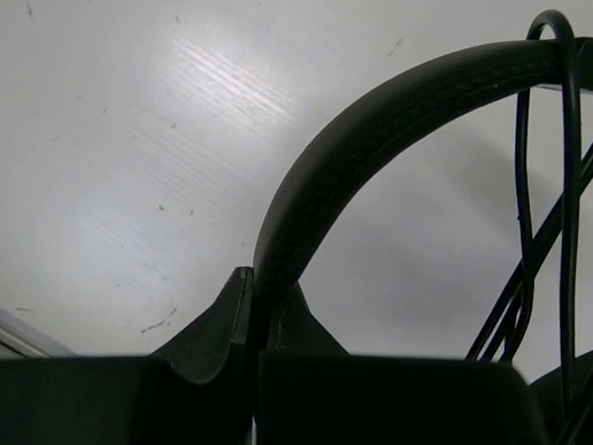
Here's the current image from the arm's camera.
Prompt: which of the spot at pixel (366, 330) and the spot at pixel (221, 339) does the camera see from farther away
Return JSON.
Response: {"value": "spot at pixel (366, 330)"}

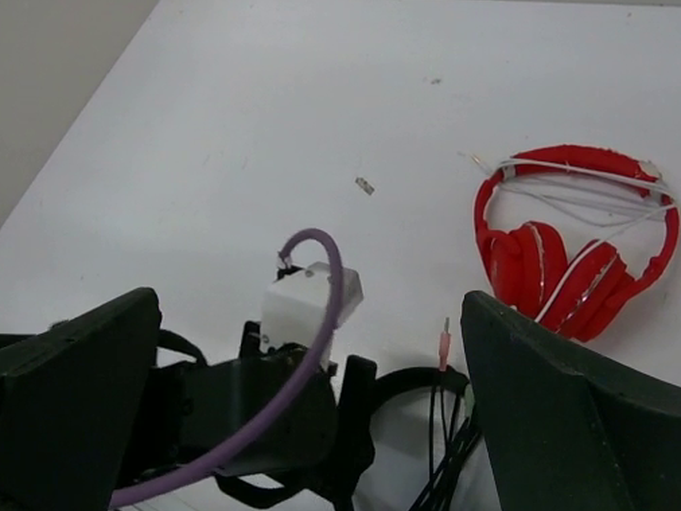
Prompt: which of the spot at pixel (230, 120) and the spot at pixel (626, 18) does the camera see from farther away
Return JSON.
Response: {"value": "spot at pixel (230, 120)"}

